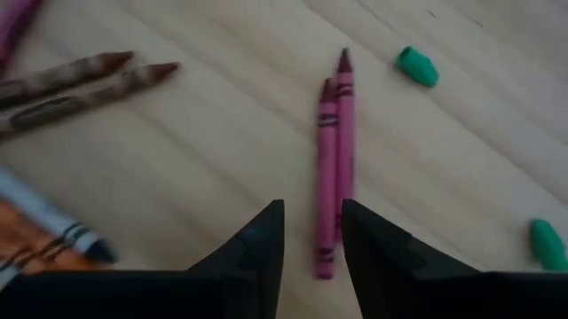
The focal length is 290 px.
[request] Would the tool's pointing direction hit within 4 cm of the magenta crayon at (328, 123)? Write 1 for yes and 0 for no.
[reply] 1
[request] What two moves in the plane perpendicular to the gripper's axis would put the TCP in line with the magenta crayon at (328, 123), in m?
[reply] Go 0.009 m to the right and 0.024 m up.
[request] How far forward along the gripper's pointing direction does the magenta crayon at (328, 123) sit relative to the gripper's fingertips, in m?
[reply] 0.037 m more.
